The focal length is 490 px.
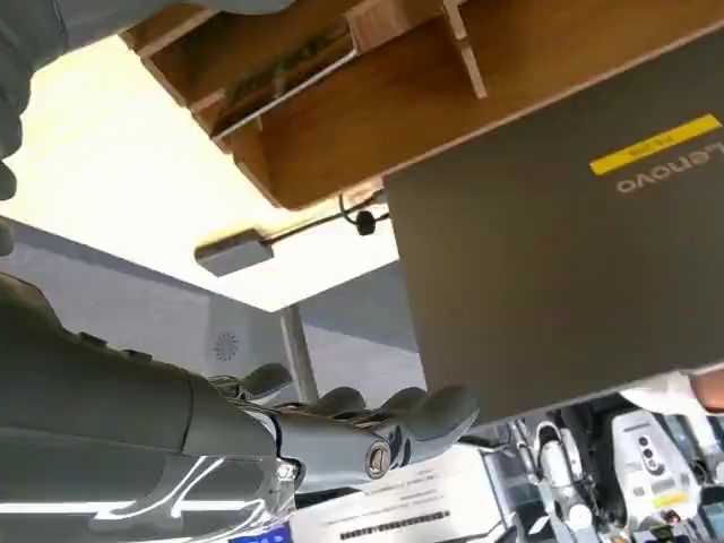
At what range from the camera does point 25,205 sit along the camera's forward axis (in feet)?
1.200

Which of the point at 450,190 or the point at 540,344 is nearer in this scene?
the point at 540,344

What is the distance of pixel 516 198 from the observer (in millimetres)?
345

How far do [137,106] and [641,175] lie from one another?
0.323 meters

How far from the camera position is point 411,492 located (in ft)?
18.858

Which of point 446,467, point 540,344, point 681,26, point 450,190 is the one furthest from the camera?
point 446,467

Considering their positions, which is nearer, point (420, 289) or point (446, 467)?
point (420, 289)

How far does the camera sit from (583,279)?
0.955 ft

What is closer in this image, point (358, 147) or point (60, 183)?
point (358, 147)

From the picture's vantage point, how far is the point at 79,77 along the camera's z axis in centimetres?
27.9

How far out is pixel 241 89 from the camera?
0.179 metres

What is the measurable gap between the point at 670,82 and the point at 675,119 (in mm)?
35

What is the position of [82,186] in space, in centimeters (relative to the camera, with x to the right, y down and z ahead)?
(-21.5, -6.6, 36.6)

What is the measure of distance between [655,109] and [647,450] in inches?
69.64

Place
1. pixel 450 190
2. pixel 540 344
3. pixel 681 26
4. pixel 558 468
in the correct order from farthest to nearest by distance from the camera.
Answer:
pixel 558 468
pixel 450 190
pixel 540 344
pixel 681 26

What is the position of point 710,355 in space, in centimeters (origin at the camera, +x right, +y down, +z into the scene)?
(16.8, 4.1, 24.0)

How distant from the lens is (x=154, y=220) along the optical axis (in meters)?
0.432

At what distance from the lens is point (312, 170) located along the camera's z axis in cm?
22.2

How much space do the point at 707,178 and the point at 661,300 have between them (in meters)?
0.084

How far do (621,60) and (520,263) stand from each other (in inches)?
5.93

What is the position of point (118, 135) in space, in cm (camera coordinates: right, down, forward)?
(-16.8, -9.4, 32.9)

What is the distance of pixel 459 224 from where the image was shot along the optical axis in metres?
0.355
